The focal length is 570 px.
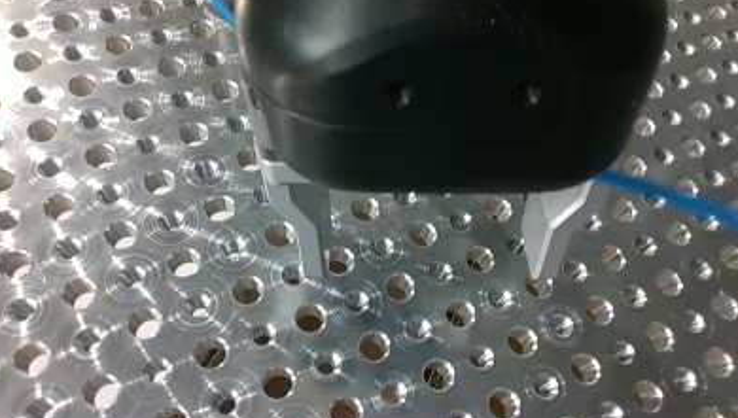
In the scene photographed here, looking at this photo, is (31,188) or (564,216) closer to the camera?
(564,216)

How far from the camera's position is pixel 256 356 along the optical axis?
6.26 inches

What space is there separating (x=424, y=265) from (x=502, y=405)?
1.86 inches

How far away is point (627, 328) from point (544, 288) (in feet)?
0.09

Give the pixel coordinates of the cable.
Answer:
(687,205)

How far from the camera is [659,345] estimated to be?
175 millimetres

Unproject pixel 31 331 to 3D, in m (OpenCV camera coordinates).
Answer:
(-0.090, 0.033, 0.155)

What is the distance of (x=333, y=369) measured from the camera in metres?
0.16

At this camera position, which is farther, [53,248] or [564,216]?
[53,248]

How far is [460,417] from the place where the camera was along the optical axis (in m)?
0.16

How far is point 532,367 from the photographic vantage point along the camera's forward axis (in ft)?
0.55

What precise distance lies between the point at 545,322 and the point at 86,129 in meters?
0.16

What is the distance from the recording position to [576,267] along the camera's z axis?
185 millimetres

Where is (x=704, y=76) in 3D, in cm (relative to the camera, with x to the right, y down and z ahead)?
(13.7, -5.4, 23.4)

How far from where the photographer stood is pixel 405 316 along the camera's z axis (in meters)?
0.17

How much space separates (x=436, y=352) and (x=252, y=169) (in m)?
0.08

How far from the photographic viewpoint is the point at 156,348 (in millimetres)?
157
